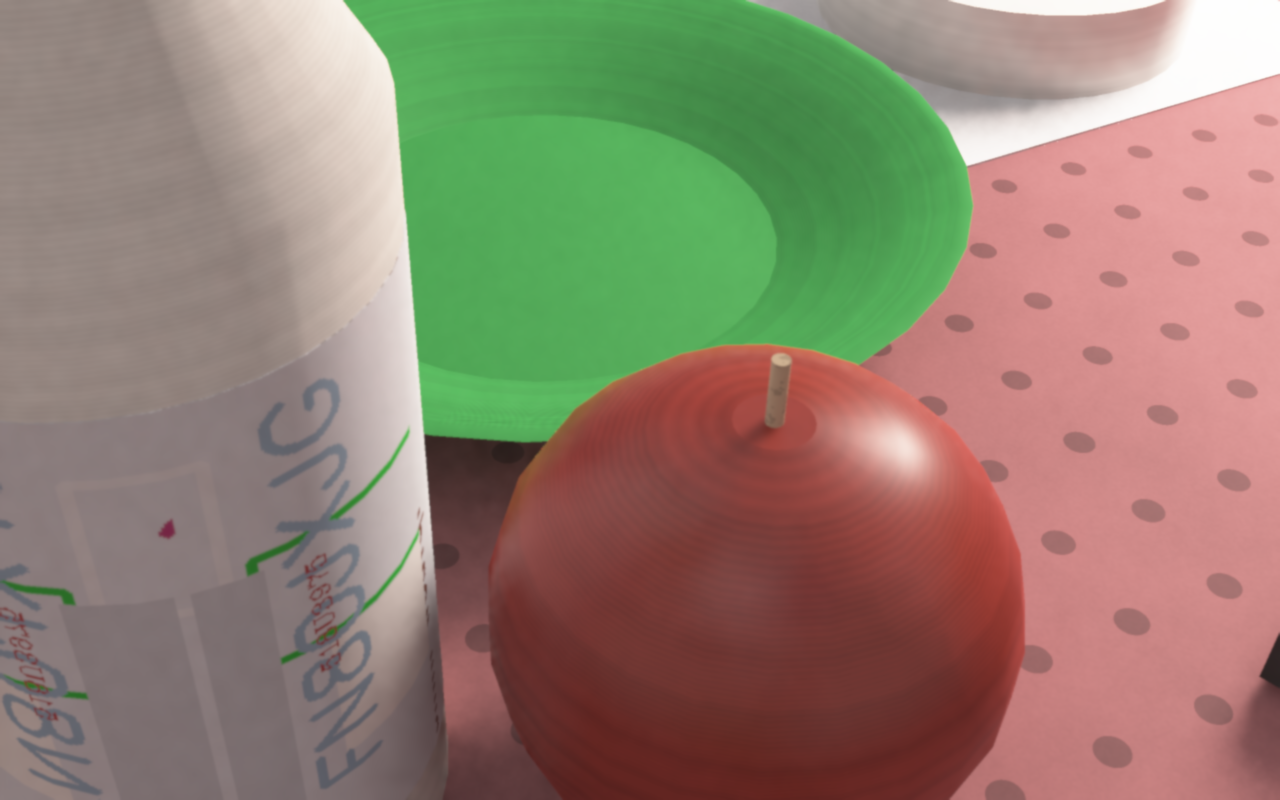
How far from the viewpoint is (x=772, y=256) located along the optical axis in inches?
13.28

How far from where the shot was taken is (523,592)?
198 millimetres

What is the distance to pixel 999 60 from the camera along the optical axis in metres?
0.397

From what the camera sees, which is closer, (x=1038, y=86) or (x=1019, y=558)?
(x=1019, y=558)

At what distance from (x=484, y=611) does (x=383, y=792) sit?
0.057 metres

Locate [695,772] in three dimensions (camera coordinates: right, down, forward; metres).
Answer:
(0.007, 0.045, 0.186)

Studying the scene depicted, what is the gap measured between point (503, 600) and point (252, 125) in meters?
0.082

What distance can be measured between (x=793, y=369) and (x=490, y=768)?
8.2 cm

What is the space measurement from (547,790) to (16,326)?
0.407 feet

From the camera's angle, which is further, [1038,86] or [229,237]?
[1038,86]

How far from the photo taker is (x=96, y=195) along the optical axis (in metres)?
0.136

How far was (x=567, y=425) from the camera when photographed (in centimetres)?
21.2

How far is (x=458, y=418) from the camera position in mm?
268

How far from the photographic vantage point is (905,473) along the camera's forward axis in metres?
0.194

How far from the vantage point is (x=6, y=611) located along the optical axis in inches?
6.55

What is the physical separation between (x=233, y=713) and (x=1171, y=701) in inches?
6.06

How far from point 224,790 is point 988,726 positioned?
0.097 metres

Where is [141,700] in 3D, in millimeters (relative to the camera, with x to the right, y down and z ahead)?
(-57, 34, 174)

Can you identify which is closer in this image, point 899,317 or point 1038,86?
point 899,317

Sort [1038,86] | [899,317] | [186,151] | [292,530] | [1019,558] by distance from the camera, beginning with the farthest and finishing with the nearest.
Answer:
1. [1038,86]
2. [899,317]
3. [1019,558]
4. [292,530]
5. [186,151]

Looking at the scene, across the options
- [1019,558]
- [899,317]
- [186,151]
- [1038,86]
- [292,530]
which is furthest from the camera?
[1038,86]

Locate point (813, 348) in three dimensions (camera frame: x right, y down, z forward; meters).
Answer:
(0.033, -0.010, 0.291)

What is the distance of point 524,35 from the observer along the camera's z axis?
390 mm
